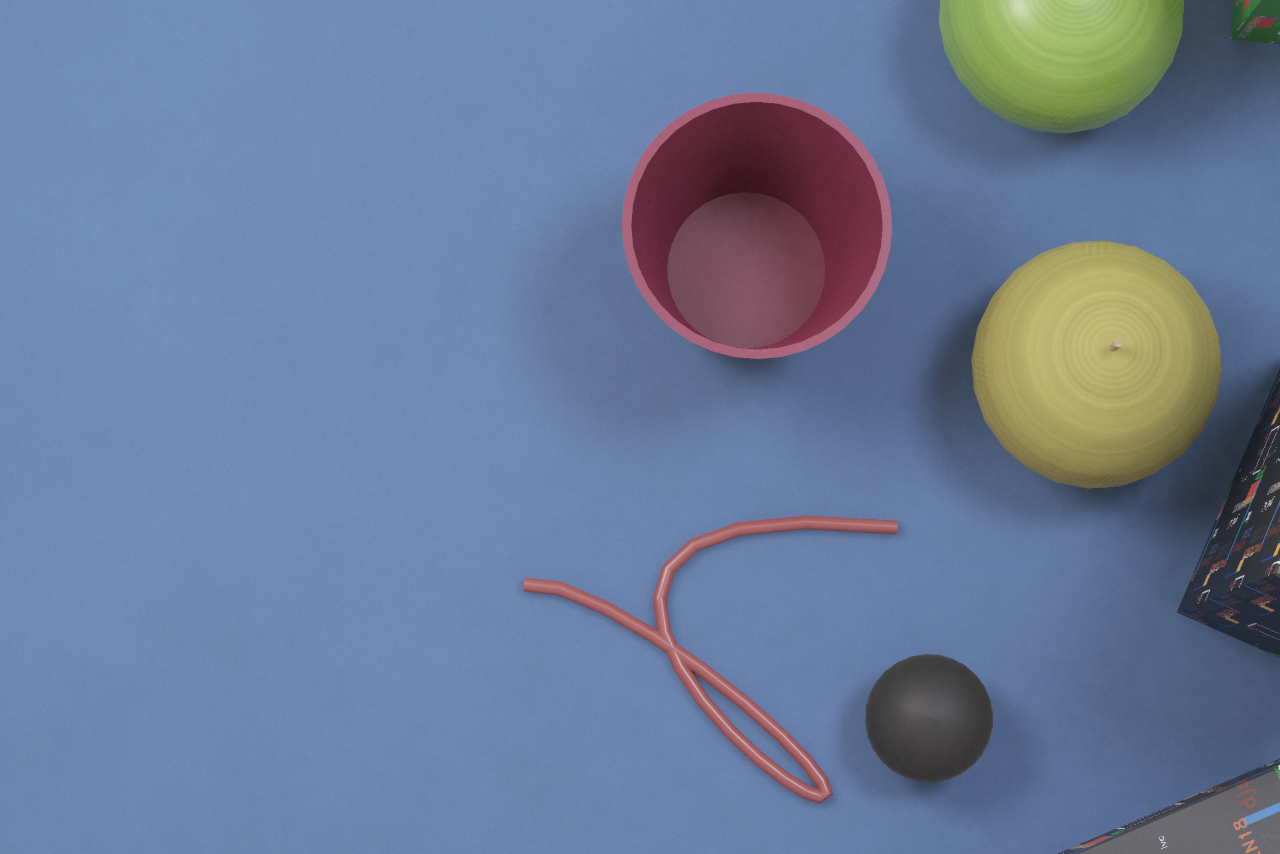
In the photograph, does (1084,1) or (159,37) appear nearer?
(1084,1)

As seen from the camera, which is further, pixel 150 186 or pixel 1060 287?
pixel 150 186

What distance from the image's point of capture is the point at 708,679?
1.132m

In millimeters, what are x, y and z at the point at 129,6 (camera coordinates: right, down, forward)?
(-178, -147, 1163)

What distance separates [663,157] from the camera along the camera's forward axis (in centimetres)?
108.0

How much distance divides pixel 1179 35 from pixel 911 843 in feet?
0.943

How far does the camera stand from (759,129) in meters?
1.094

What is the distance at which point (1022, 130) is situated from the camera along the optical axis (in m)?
1.161

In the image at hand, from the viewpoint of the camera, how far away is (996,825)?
44.54 inches

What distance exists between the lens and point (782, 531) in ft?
3.740

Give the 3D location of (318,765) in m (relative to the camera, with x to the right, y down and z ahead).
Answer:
(-0.109, 0.115, 1.132)

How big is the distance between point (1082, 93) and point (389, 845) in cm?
34.3

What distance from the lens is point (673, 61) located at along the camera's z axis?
116.3 centimetres

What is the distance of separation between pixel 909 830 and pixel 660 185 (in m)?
0.235

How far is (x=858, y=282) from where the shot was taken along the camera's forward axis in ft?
3.554

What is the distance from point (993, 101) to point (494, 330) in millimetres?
188

